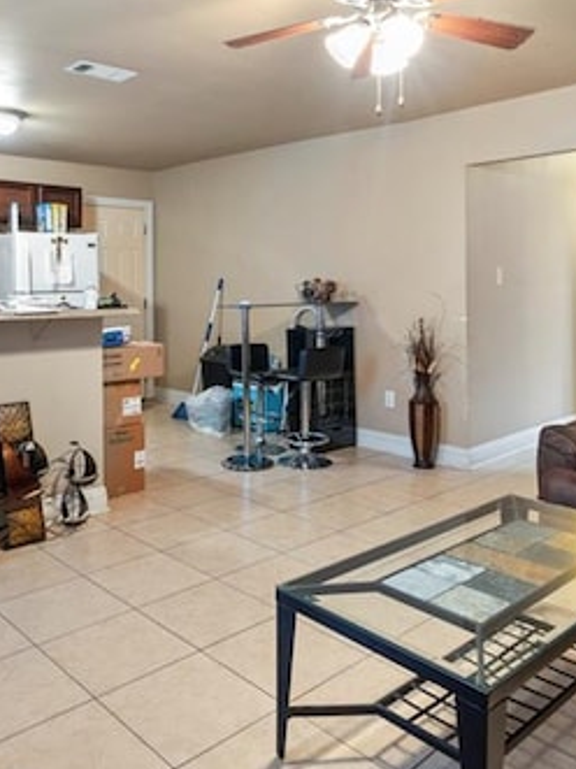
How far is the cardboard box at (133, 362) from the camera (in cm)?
422.5
